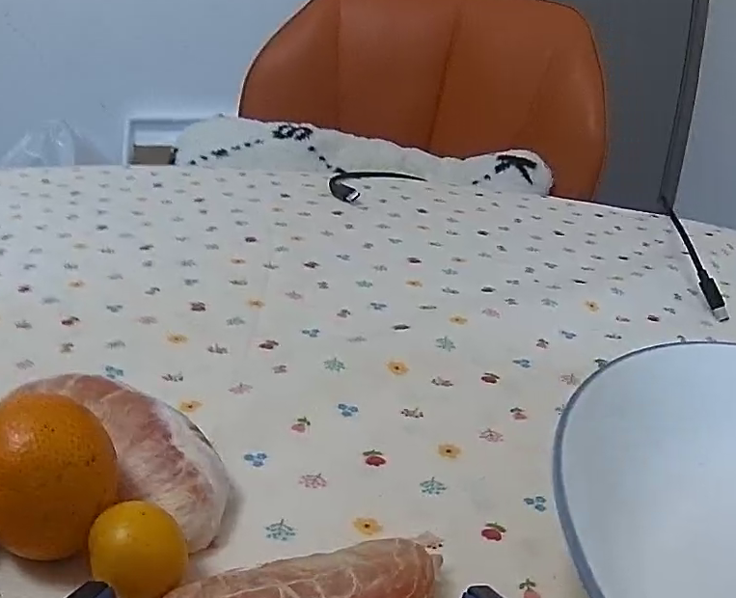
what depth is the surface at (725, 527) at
Approximately 0.199 m

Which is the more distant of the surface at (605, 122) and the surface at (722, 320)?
The surface at (605, 122)

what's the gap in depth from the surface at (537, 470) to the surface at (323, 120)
Approximately 0.714 m

